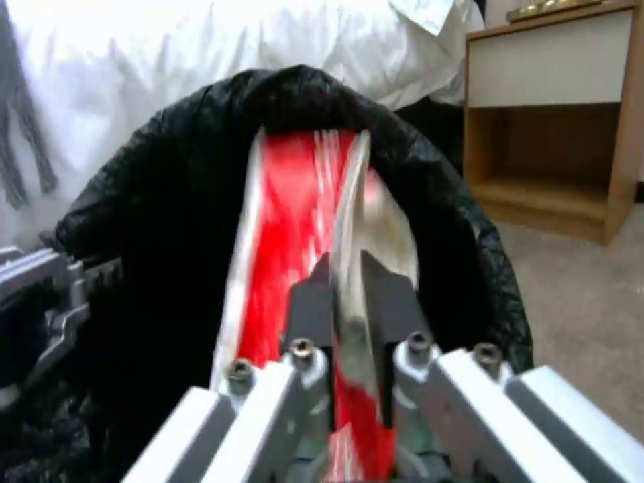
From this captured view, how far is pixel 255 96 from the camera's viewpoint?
21.0cm

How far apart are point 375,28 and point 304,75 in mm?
667

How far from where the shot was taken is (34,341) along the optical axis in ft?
0.49

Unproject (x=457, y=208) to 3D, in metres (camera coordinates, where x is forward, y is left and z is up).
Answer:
(0.179, -0.073, 0.012)

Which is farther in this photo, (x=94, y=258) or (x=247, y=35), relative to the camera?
(x=247, y=35)

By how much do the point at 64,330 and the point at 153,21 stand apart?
457mm

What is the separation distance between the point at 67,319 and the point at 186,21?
47.8 centimetres

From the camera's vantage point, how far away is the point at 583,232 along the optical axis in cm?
88.4

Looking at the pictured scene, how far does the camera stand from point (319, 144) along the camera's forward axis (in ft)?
0.65

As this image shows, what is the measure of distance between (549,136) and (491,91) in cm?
33.7

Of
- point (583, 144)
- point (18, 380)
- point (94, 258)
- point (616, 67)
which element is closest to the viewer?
point (18, 380)

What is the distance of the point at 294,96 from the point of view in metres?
0.21

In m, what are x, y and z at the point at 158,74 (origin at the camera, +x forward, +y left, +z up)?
(0.496, 0.247, 0.185)

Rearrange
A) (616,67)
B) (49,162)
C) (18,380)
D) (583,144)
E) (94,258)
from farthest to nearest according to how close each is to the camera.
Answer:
(583,144) → (616,67) → (49,162) → (94,258) → (18,380)

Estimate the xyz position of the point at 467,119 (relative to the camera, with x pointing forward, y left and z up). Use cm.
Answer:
(104.0, -45.5, 28.0)

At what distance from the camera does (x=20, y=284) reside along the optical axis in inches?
5.70

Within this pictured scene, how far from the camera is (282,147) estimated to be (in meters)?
0.20

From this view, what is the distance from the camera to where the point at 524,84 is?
89.1cm

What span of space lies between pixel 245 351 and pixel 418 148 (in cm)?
12.4

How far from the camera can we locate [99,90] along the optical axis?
0.45 m

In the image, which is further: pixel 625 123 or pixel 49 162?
pixel 625 123

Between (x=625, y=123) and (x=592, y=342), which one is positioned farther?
(x=625, y=123)

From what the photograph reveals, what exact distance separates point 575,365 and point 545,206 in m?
0.49
